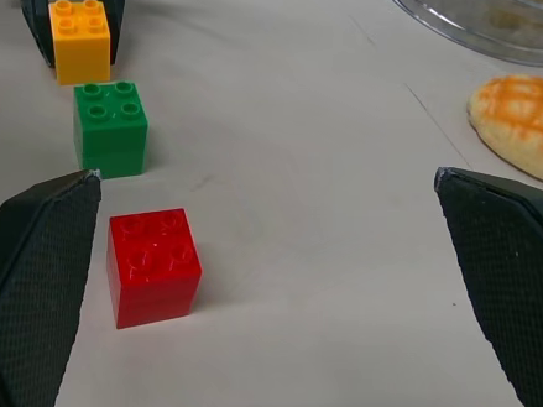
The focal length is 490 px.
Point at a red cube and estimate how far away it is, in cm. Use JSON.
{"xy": [152, 264], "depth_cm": 17.5}
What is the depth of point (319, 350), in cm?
20.5
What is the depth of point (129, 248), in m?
0.178
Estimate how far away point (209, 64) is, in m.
0.327
